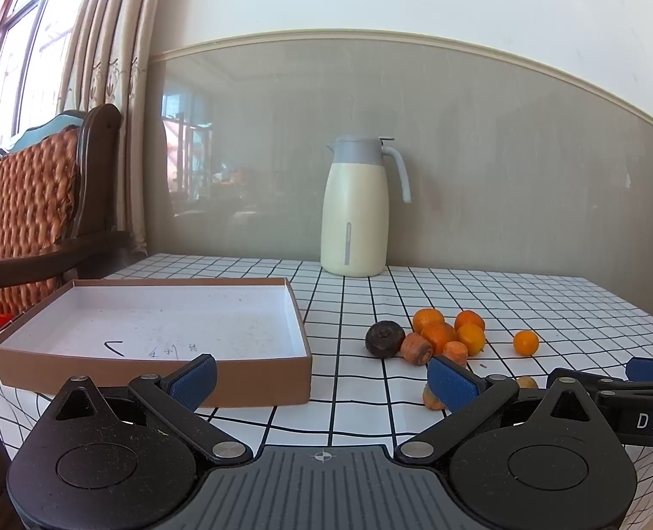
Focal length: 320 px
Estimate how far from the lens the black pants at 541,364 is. I can't tell, because I don't see any black pants.
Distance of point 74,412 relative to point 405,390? Estimated: 25.5 centimetres.
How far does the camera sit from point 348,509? Maybe 4.3 centimetres.
